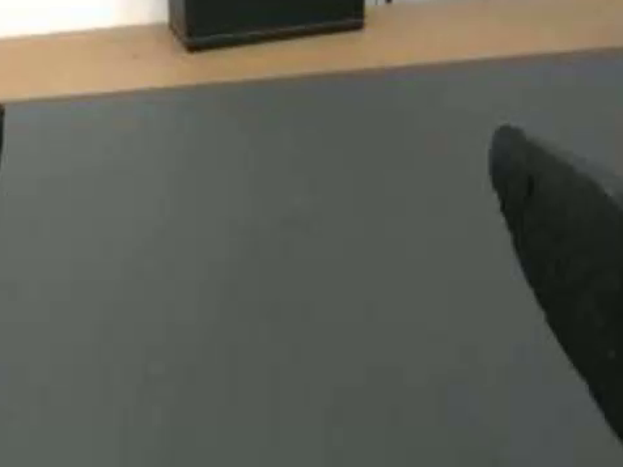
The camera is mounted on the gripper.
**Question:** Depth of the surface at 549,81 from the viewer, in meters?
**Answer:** Close to 0.55 meters.

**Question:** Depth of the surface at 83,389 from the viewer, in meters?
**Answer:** Close to 0.26 meters.

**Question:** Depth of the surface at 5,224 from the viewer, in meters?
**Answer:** Close to 0.36 meters.

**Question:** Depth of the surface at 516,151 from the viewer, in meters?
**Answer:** Close to 0.13 meters.

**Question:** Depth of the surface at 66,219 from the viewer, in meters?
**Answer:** Close to 0.36 meters.

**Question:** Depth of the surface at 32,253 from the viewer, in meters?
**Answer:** Close to 0.33 meters.

